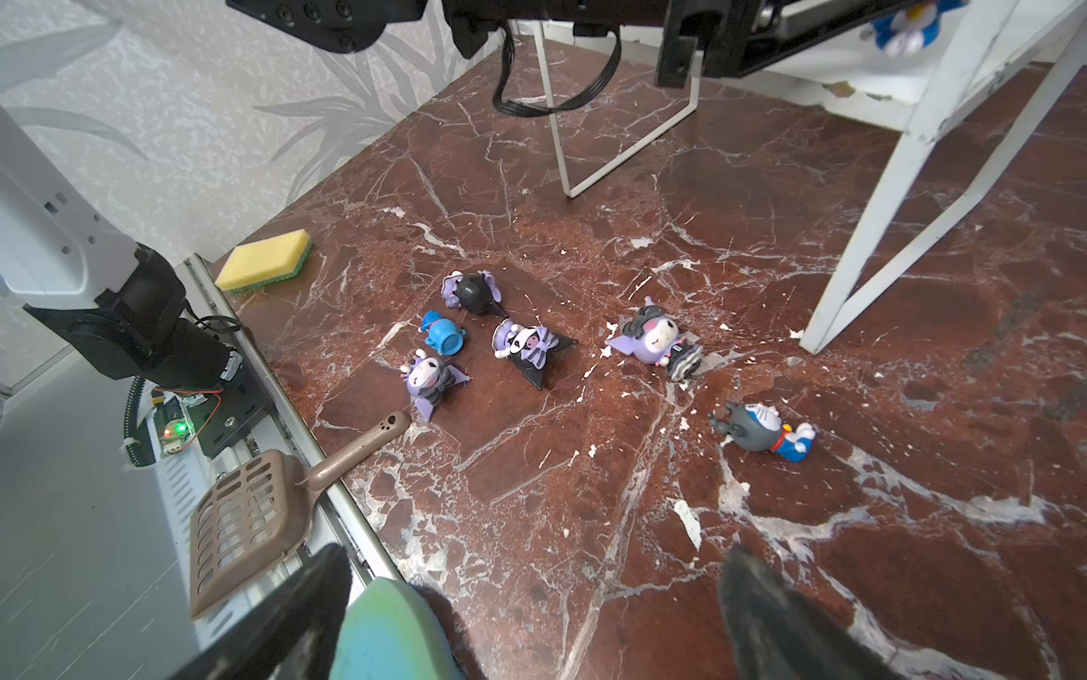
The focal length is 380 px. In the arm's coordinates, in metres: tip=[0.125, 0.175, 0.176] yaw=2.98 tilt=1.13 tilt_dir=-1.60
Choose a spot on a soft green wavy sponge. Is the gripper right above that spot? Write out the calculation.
Soft green wavy sponge: at (382, 636)
Going straight down, the gripper lands at: (604, 612)
Error right in the image ≈ -0.125 m
Error up in the image ≈ -0.010 m
Image right, in the arm's axes = (cos(yaw), sin(yaw)) = (cos(2.98), sin(2.98)) = (-0.987, 0.161)
Image up, in the arm's axes = (-sin(yaw), cos(yaw)) = (-0.161, -0.987)
Move = error right * image right + error up * image up = -0.125 * (-0.987, 0.161) + (-0.010) * (-0.161, -0.987) = (0.125, -0.010) m
New position = tip + move = (0.125, 0.175) + (0.125, -0.010) = (0.250, 0.165) m
Length of the move = sqrt(0.125^2 + (-0.010)^2) = 0.125 m
Lined up (within 0.02 m)? 0.125 >= 0.02, so no
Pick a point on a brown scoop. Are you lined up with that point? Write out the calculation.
Brown scoop: at (252, 517)
Going straight down, the gripper lands at: (604, 612)
Error right in the image ≈ -0.258 m
Error up in the image ≈ 0.061 m
Image right, in the arm's axes = (cos(yaw), sin(yaw)) = (cos(2.98), sin(2.98)) = (-0.987, 0.161)
Image up, in the arm's axes = (-sin(yaw), cos(yaw)) = (-0.161, -0.987)
Move = error right * image right + error up * image up = -0.258 * (-0.987, 0.161) + 0.061 * (-0.161, -0.987) = (0.245, -0.102) m
New position = tip + move = (0.125, 0.175) + (0.245, -0.102) = (0.370, 0.073) m
Length of the move = sqrt(0.245^2 + (-0.102)^2) = 0.265 m
Lined up (within 0.02 m)? 0.265 >= 0.02, so no
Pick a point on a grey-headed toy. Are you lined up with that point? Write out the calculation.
Grey-headed toy: at (759, 426)
Going straight down, the gripper lands at: (604, 612)
Error right in the image ≈ 0.108 m
Error up in the image ≈ 0.084 m
Image right, in the arm's axes = (cos(yaw), sin(yaw)) = (cos(2.98), sin(2.98)) = (-0.987, 0.161)
Image up, in the arm's axes = (-sin(yaw), cos(yaw)) = (-0.161, -0.987)
Move = error right * image right + error up * image up = 0.108 * (-0.987, 0.161) + 0.084 * (-0.161, -0.987) = (-0.120, -0.066) m
New position = tip + move = (0.125, 0.175) + (-0.120, -0.066) = (0.005, 0.109) m
Length of the move = sqrt((-0.120)^2 + (-0.066)^2) = 0.137 m
Lined up (within 0.02 m)? 0.137 >= 0.02, so no
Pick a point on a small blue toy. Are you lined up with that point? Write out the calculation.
Small blue toy: at (442, 336)
Going straight down, the gripper lands at: (604, 612)
Error right in the image ≈ -0.119 m
Error up in the image ≈ 0.197 m
Image right, in the arm's axes = (cos(yaw), sin(yaw)) = (cos(2.98), sin(2.98)) = (-0.987, 0.161)
Image up, in the arm's axes = (-sin(yaw), cos(yaw)) = (-0.161, -0.987)
Move = error right * image right + error up * image up = -0.119 * (-0.987, 0.161) + 0.197 * (-0.161, -0.987) = (0.086, -0.214) m
New position = tip + move = (0.125, 0.175) + (0.086, -0.214) = (0.211, -0.039) m
Length of the move = sqrt(0.086^2 + (-0.214)^2) = 0.231 m
Lined up (within 0.02 m)? 0.231 >= 0.02, so no
